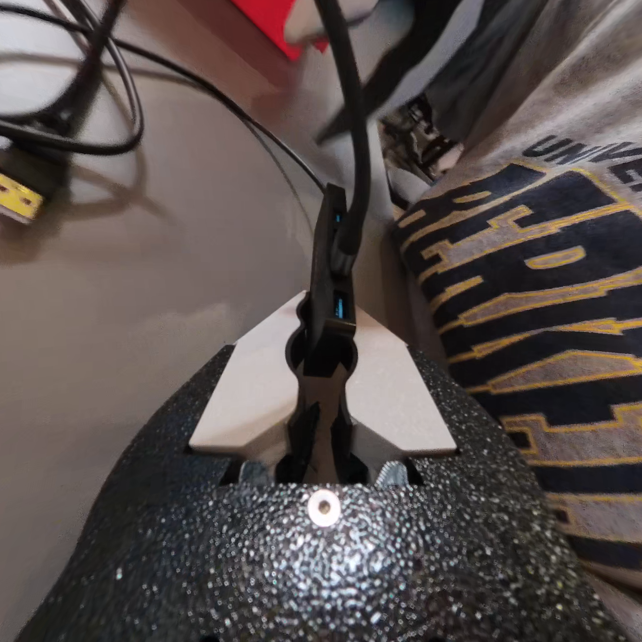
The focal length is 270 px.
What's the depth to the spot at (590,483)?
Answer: 0.140 meters
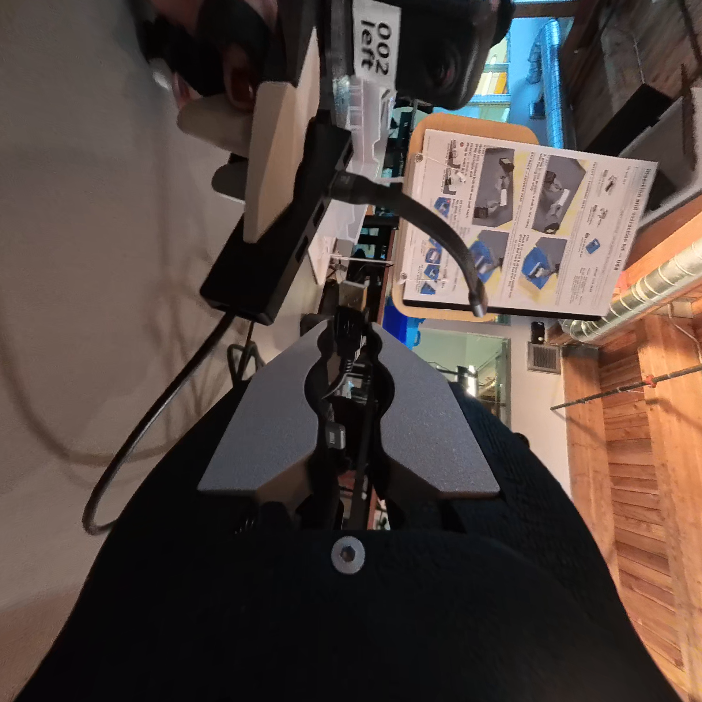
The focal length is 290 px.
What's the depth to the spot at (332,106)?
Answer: 0.171 meters
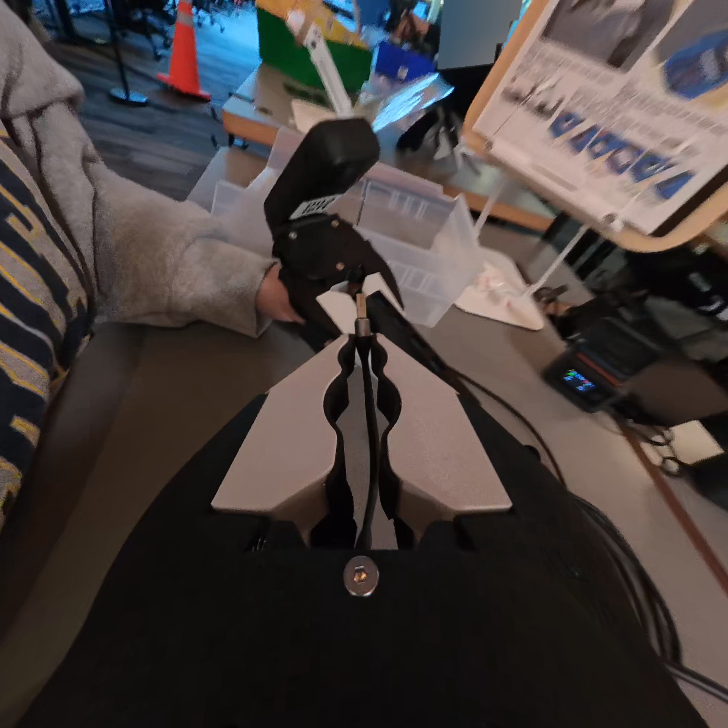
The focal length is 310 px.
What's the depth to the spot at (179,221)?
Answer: 0.266 meters
